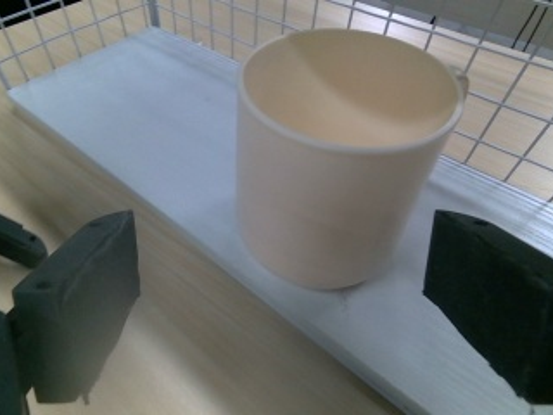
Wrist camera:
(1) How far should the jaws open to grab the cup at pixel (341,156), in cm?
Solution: 7 centimeters
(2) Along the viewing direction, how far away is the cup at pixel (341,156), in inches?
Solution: 5 inches
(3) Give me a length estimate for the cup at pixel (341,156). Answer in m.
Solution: 0.12 meters
